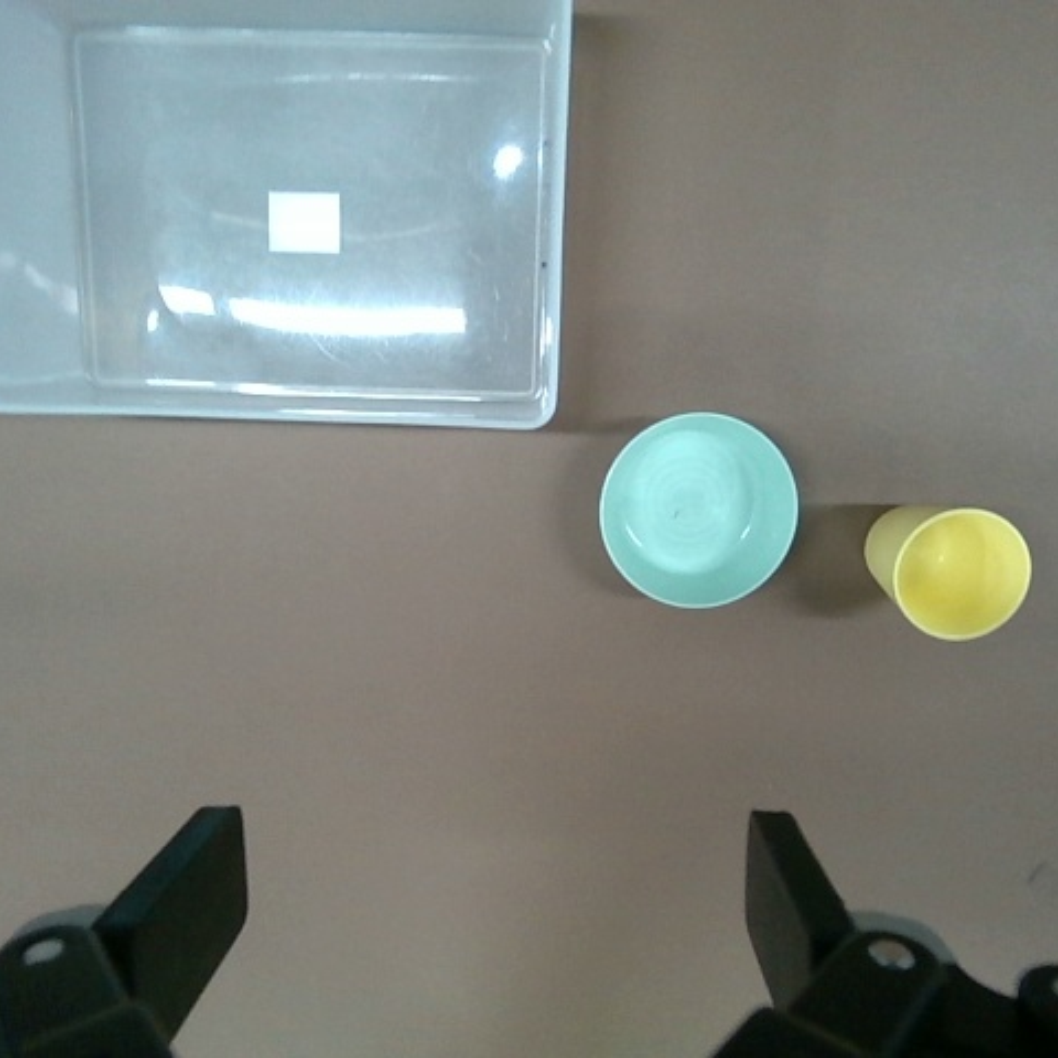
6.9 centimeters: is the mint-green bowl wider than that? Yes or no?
Yes.

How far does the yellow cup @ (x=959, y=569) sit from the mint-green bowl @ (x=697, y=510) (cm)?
Roughly 16.6 centimeters.

